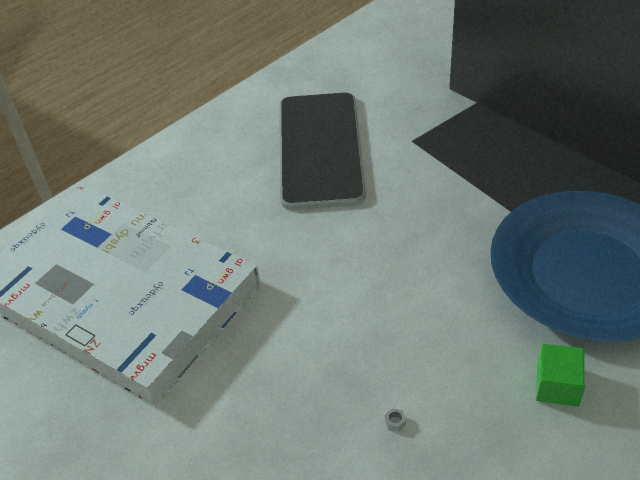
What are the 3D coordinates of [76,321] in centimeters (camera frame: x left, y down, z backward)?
(17.8, 6.0, -60.1)

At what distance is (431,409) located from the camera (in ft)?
1.838

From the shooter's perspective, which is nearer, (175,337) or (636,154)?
(175,337)

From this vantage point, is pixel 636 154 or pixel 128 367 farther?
pixel 636 154

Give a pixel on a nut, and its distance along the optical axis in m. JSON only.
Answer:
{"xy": [395, 414], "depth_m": 0.556}

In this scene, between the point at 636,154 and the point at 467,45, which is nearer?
the point at 636,154

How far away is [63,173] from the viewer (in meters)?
2.108

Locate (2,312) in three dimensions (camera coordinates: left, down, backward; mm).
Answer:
(246, 56, -637)

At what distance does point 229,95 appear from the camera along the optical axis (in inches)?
32.20

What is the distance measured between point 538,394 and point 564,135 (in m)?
0.271

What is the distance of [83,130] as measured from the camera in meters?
2.224

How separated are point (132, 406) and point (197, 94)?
5.952ft

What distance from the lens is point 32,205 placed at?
203.3 cm

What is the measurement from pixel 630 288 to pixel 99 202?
42.8cm

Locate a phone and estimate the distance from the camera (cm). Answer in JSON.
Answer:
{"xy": [320, 152], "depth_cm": 73.7}

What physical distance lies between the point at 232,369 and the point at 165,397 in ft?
0.167

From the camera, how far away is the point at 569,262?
0.635 meters

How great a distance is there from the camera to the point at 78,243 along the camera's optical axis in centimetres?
65.5

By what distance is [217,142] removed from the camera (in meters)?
0.769
